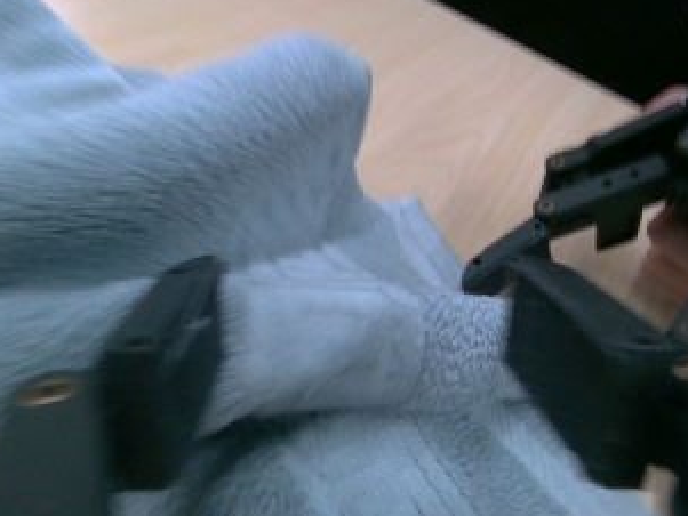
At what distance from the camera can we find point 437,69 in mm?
392

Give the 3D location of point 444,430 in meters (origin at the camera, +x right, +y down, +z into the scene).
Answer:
(0.036, 0.063, 0.182)

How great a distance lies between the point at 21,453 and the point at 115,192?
8.0 cm

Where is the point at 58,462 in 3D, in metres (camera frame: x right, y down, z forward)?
(-0.033, 0.023, 0.055)

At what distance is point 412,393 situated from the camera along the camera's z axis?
177 millimetres

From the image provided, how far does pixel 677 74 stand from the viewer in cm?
50.2

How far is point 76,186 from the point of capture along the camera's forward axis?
0.374 feet

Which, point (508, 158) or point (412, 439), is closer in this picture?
point (412, 439)

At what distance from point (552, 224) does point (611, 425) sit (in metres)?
0.14

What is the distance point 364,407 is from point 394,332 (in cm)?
3.1

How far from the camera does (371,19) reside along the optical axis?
0.42m

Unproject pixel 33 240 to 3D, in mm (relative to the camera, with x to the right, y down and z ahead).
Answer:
(-72, -4, 110)

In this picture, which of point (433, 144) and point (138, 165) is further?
point (433, 144)

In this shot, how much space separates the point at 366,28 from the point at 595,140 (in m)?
0.26

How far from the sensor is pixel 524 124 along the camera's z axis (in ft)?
1.21

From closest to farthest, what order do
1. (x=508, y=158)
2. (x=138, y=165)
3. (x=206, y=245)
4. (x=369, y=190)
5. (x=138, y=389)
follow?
(x=138, y=389), (x=138, y=165), (x=206, y=245), (x=369, y=190), (x=508, y=158)

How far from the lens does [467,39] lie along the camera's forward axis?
0.45 metres

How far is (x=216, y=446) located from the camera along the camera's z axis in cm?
15.2

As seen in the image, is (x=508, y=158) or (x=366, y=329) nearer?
(x=366, y=329)

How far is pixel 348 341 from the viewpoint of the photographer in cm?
15.6

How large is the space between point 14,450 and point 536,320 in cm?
8.6

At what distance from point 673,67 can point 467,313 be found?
47.1 cm

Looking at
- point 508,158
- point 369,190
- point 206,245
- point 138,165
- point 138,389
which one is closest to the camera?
point 138,389
